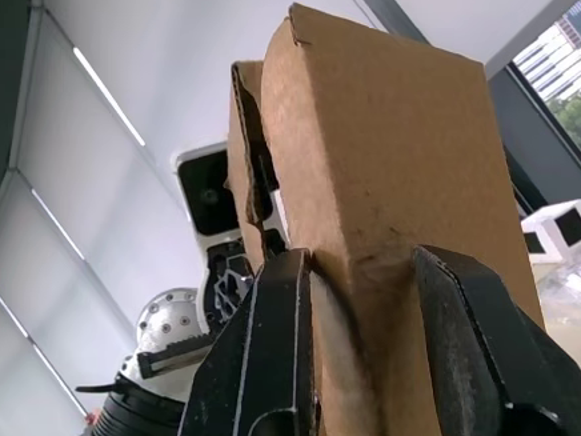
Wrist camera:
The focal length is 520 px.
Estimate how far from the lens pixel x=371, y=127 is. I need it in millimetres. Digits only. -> 107
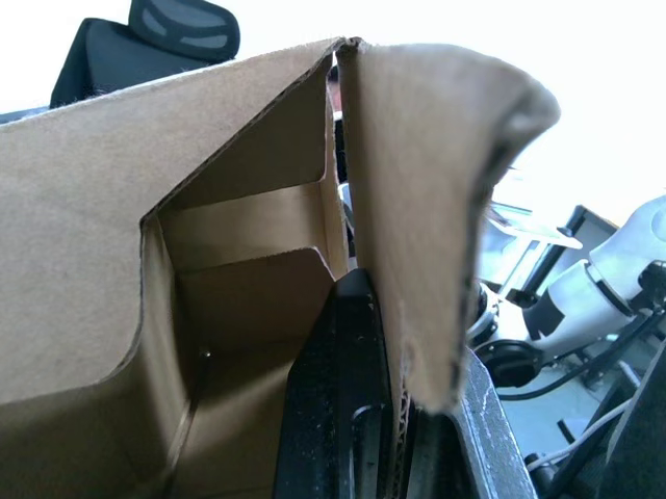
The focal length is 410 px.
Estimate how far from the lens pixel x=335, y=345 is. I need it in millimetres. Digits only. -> 68
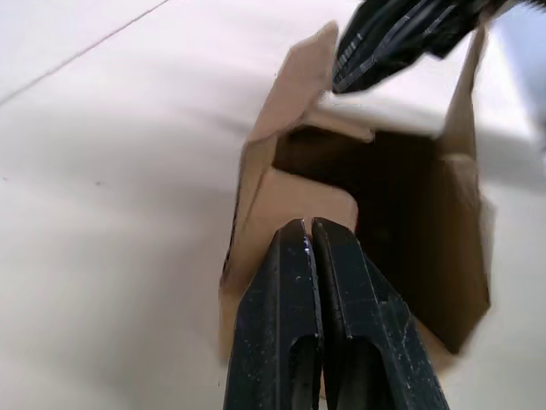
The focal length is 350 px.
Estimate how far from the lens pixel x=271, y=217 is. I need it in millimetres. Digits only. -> 100
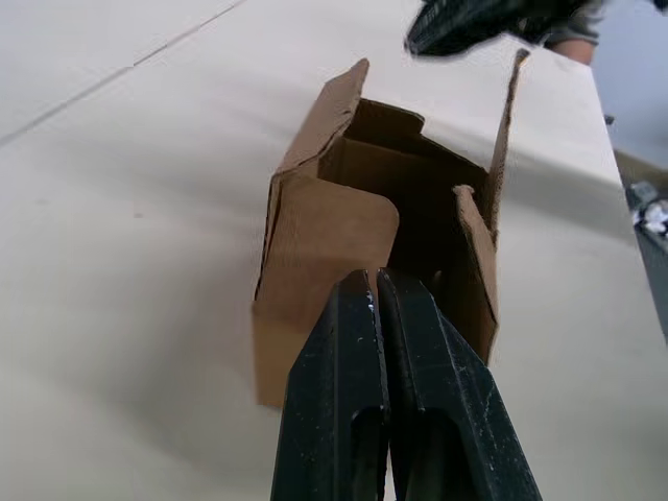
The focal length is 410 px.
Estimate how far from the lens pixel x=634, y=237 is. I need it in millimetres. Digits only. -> 283
